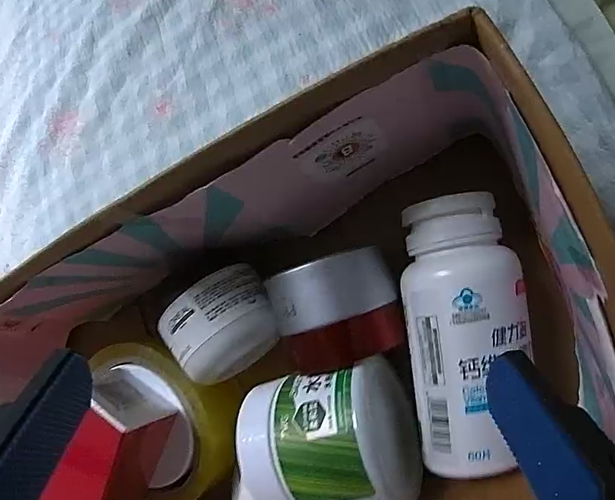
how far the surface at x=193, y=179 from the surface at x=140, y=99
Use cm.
16.7cm.
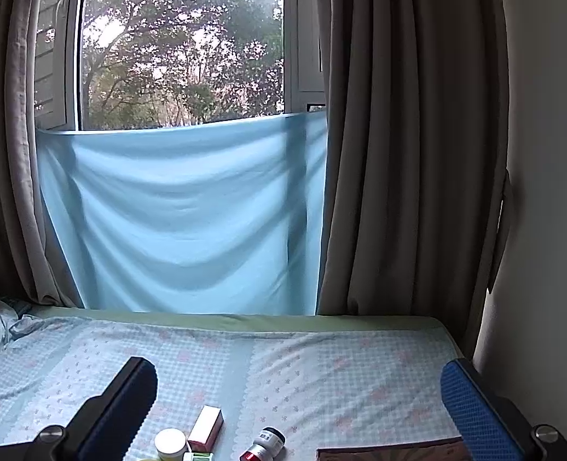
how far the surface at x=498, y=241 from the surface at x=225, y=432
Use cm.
90.1cm.
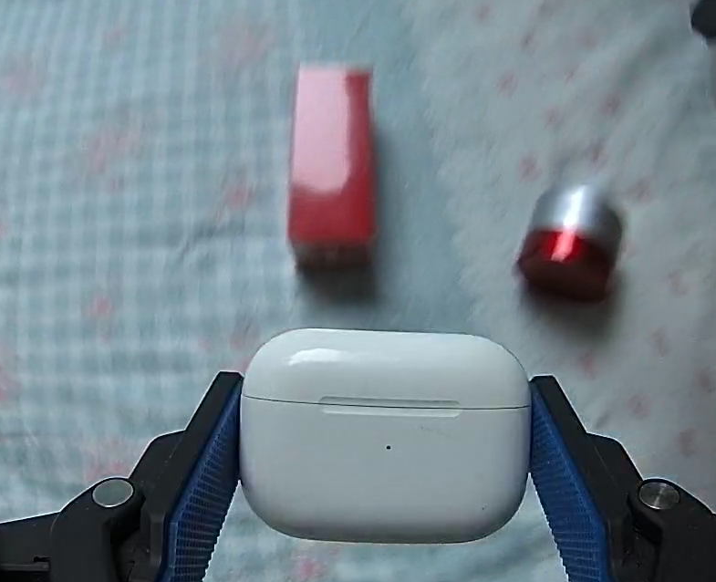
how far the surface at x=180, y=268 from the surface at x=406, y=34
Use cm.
20.9cm.
